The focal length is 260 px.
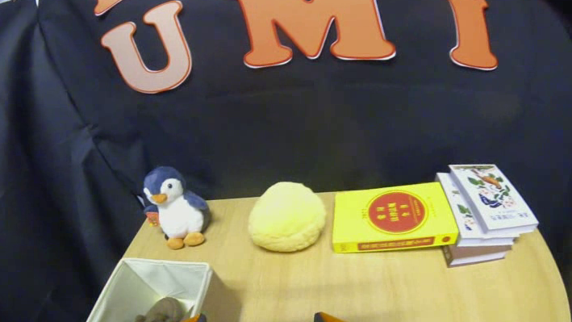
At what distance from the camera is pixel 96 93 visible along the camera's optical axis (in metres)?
0.764

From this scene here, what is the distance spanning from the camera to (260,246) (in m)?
0.570

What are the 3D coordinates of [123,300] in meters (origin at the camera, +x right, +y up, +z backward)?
(-0.285, -0.265, -0.334)

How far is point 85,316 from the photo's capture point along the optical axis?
1.998 feet

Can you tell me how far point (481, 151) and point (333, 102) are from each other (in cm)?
45.2

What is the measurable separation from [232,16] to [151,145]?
1.906 ft

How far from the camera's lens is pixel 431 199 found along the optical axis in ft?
1.726

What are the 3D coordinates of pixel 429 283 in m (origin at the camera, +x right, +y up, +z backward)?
(0.280, -0.245, -0.395)

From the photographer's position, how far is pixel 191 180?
35.81 inches

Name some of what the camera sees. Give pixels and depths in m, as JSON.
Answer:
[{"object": "yellow book", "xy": [393, 218], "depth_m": 0.513}, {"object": "cream box", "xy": [116, 306], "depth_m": 0.313}, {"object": "light wood table", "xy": [423, 314], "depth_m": 0.342}, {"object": "brown shoe", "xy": [156, 318], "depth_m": 0.338}, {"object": "navy-and-white penguin", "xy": [175, 207], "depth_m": 0.584}, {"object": "pale yellow cushion", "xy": [288, 216], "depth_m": 0.500}]

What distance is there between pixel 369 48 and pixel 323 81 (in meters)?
0.152

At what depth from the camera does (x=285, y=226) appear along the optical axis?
49.4 cm

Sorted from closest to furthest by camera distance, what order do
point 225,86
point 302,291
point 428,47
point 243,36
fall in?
point 302,291
point 428,47
point 243,36
point 225,86

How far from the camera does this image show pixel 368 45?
0.549 meters

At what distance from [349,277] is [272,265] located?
16.7 cm

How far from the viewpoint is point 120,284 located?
1.130 ft

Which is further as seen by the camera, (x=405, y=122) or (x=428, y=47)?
(x=405, y=122)

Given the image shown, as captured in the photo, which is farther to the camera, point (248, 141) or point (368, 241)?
point (248, 141)
